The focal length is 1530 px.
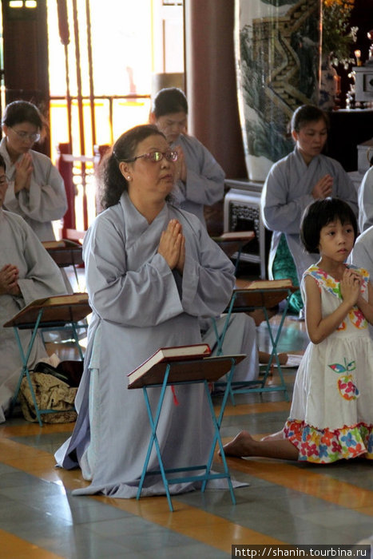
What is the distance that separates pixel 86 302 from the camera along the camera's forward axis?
21.4 ft

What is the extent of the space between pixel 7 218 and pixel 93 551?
3.05m

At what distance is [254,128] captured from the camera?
11372 millimetres

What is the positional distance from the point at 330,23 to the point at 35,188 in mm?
3650

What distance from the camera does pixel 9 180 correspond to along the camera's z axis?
29.8 ft

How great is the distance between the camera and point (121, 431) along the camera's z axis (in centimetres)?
529

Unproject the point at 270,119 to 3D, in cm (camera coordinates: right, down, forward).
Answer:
(61, -117, 1121)

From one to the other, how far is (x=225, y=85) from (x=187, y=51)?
439mm

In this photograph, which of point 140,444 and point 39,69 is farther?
point 39,69

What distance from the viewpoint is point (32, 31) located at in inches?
439

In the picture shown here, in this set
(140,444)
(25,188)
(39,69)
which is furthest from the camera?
(39,69)

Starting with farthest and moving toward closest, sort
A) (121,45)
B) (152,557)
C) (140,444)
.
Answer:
(121,45)
(140,444)
(152,557)

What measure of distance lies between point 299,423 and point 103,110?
1298 cm

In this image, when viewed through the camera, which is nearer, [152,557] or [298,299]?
[152,557]

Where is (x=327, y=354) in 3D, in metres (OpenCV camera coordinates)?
(0.52, 0.28, 5.65)

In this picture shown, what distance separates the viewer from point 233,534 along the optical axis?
15.1 feet

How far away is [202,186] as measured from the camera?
9016 millimetres

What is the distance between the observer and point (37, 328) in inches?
263

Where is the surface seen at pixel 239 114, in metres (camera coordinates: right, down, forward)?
(0.42, -1.32, 12.21)

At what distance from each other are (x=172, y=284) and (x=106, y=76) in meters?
12.7

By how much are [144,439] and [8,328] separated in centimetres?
208

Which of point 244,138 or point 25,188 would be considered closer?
point 25,188

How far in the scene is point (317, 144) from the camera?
903cm
